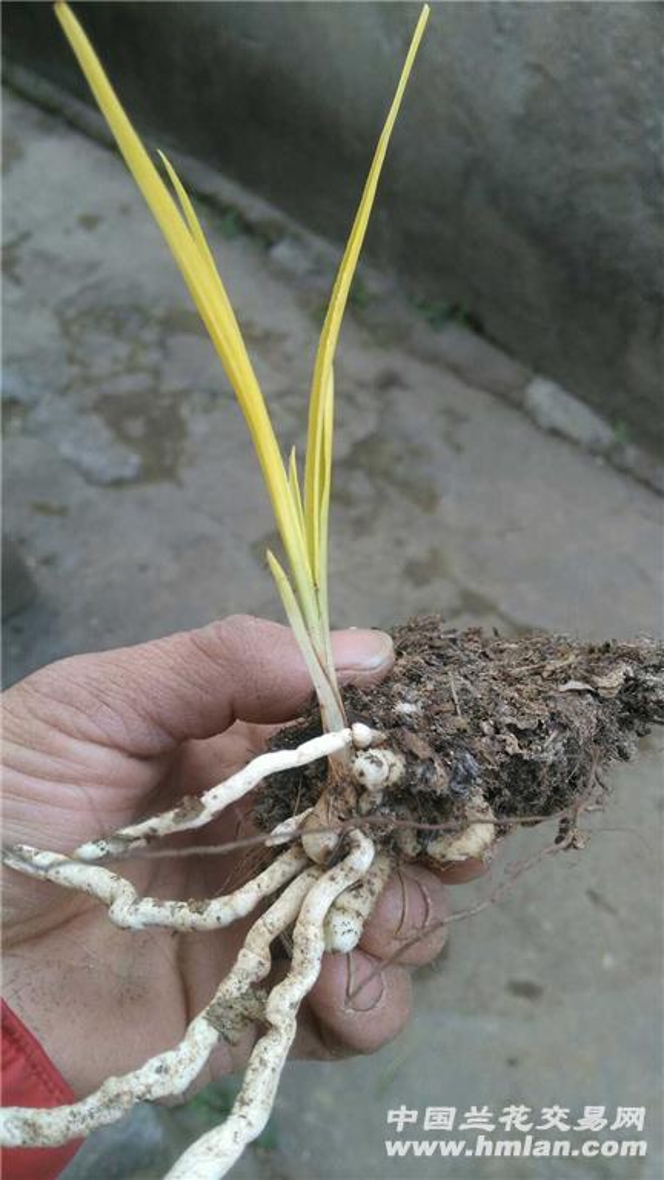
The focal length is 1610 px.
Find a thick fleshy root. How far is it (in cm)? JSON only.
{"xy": [222, 795], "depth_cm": 37.9}
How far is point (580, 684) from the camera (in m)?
0.405
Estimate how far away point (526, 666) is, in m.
0.413
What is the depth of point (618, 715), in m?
0.411
